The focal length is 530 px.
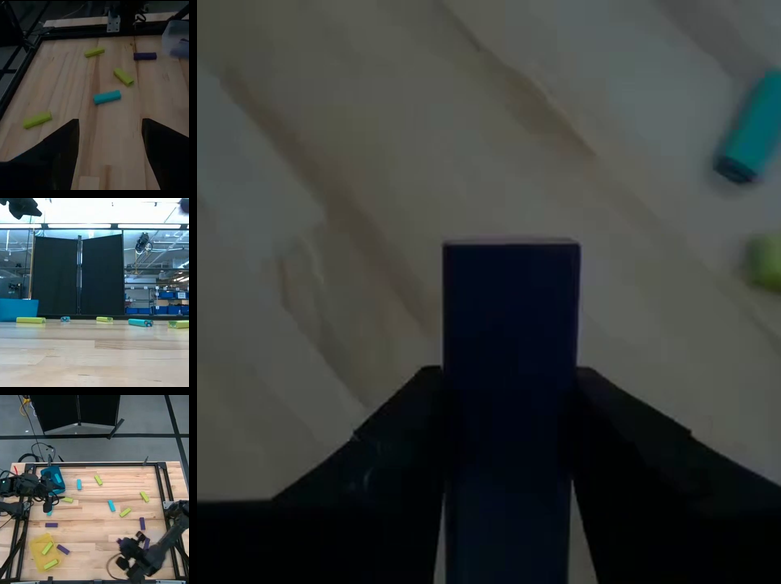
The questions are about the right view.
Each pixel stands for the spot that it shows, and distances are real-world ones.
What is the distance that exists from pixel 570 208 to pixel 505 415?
0.210 m

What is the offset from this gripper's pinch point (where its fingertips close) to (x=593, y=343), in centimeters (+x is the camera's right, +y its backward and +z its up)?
(4.8, -16.0, -0.7)

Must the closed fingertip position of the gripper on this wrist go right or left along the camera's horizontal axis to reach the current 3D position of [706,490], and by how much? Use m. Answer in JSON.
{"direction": "right", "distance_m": 0.020}

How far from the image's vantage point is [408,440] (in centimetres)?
7.0

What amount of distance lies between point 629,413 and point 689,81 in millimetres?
306

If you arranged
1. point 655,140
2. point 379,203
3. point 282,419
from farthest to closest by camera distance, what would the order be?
1. point 655,140
2. point 379,203
3. point 282,419

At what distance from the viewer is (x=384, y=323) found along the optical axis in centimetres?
25.7

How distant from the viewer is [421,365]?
0.832 feet

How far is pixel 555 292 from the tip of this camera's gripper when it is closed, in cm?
2.6

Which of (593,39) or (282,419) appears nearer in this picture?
(282,419)

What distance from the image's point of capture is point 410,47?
0.310 m

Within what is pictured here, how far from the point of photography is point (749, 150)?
0.303 metres

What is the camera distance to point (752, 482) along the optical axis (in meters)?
0.063

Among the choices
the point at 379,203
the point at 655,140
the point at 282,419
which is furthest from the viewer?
the point at 655,140

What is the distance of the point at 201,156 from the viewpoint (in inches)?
10.68

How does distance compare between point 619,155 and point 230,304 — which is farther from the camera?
point 619,155

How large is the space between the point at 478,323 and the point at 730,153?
0.854ft

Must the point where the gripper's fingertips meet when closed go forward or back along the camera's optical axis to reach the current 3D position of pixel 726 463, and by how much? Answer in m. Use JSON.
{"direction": "back", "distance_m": 0.041}

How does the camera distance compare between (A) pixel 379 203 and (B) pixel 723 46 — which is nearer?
(A) pixel 379 203

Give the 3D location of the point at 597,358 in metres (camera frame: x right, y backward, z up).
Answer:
(0.053, -0.267, -0.033)

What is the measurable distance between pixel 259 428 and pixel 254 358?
0.110ft

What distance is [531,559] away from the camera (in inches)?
3.95

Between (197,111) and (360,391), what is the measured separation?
0.180 metres

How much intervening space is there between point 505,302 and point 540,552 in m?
0.048

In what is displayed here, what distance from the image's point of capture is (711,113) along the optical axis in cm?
32.5

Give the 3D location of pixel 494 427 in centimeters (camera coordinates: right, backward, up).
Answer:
(0.1, -9.6, -2.5)

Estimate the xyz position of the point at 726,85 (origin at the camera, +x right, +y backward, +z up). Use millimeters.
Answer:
(146, -333, 128)
